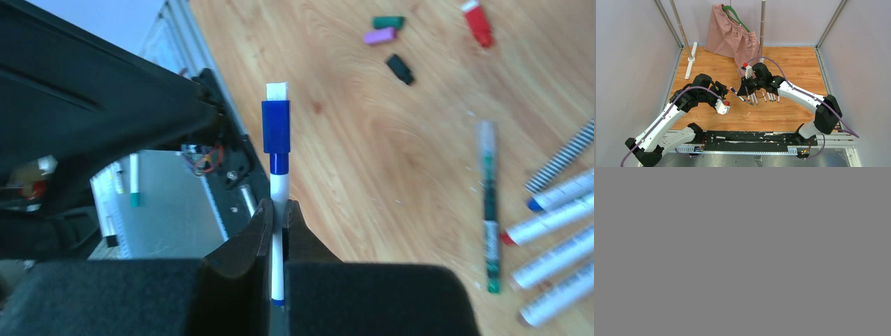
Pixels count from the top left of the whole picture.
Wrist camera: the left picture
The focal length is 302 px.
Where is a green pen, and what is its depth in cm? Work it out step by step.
Position in the image: (489, 211)
Endpoints: (485, 120), (496, 294)
Apparent size = √((496 - 485)² + (294 - 120)²) = 174 px
Actual size ≈ 14.1 cm
Depth = focal length · actual size / apparent size = 302 · 14.1 / 174 = 24.5 cm
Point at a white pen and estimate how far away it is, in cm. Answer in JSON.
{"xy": [279, 183], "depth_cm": 13.8}
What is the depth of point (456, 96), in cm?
26.6
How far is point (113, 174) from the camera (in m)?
0.74
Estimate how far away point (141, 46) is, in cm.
64.5
